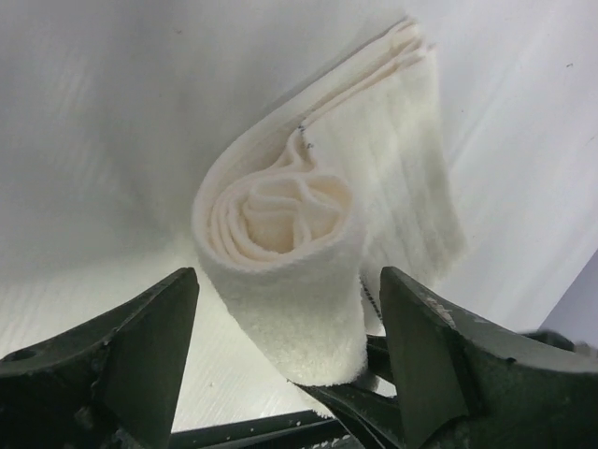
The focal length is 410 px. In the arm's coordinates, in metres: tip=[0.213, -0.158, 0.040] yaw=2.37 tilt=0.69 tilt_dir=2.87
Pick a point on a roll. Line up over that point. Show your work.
Roll: at (282, 234)
Spot straight below the gripper: (287, 276)
Error right in the picture ≈ 0.000 m
Error up in the picture ≈ 0.017 m
Picture right, in the arm's axes = (cos(yaw), sin(yaw)) = (cos(2.37), sin(2.37)) = (-0.717, 0.697)
Picture up, in the arm's axes = (-sin(yaw), cos(yaw)) = (-0.697, -0.717)
Move = error right × picture right + error up × picture up = 0.000 × (-0.717, 0.697) + 0.017 × (-0.697, -0.717) = (-0.012, -0.012) m
Target = tip + move = (0.213, -0.158) + (-0.012, -0.012) = (0.201, -0.170) m
Distance to move = √((-0.012)² + (-0.012)²) = 0.017 m
Lined up before the move (within 0.02 m)? 0.017 < 0.02, so yes
